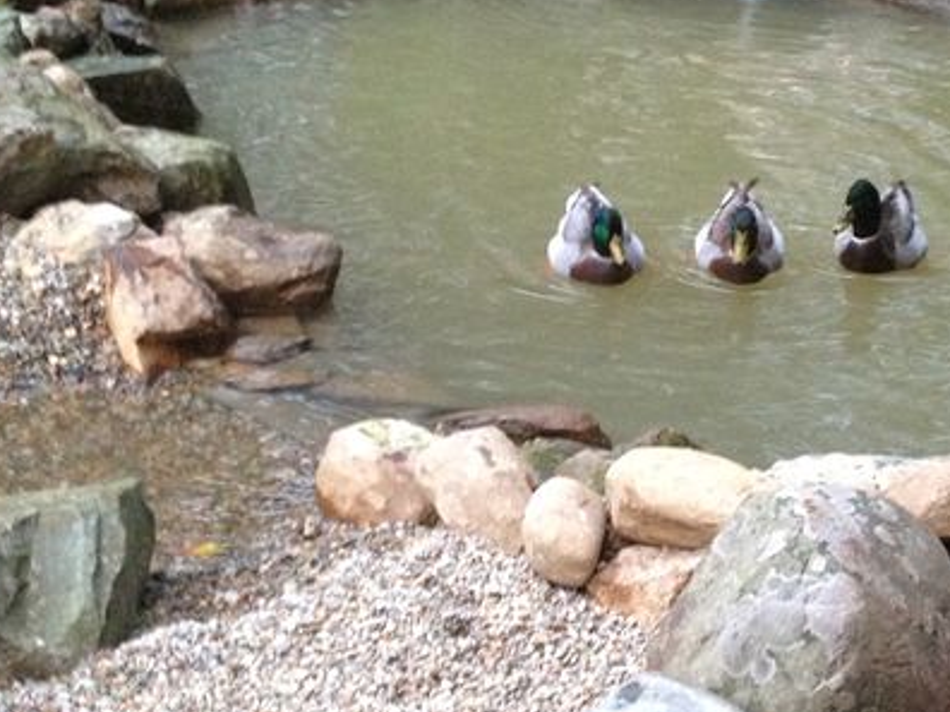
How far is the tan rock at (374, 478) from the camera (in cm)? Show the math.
Edges: (314, 493), (427, 493)
Physical span ≈ 24.1 cm
Apparent span = 427 - 314 = 113 px
Focal length ≈ 2070 px
Depth = focal length × physical span / apparent span = 2070 × 24.1 / 113 = 441.5 cm
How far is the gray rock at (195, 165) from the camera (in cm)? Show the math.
Edges: (122, 129), (253, 210)
Physical span ≈ 45.6 cm
Apparent span = √((253 - 122)² + (210 - 129)²) = 154 px
Depth = focal length × physical span / apparent span = 2070 × 45.6 / 154 = 612.9 cm
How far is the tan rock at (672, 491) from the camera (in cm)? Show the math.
Edges: (603, 483), (758, 483)
Physical span ≈ 30.6 cm
Apparent span = 758 - 603 = 155 px
Depth = focal length × physical span / apparent span = 2070 × 30.6 / 155 = 408.7 cm
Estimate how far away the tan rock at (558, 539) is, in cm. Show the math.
Edges: (564, 475), (564, 590)
Physical span ≈ 22.1 cm
Apparent span = 590 - 475 = 115 px
Depth = focal length × physical span / apparent span = 2070 × 22.1 / 115 = 397.8 cm
